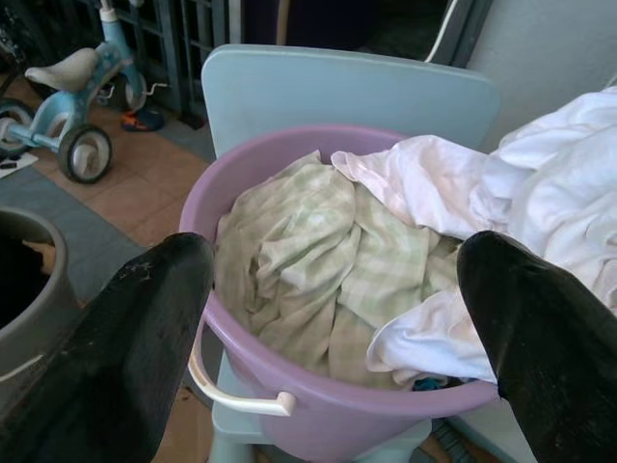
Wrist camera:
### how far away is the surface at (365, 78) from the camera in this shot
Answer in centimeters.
48.4 cm

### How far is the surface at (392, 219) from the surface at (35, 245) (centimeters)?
65.7 cm

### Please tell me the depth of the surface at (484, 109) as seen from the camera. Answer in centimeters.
51.3 cm

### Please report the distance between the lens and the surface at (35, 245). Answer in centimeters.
69.6 cm

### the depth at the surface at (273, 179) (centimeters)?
44.9 cm

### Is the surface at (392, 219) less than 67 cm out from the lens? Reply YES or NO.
YES

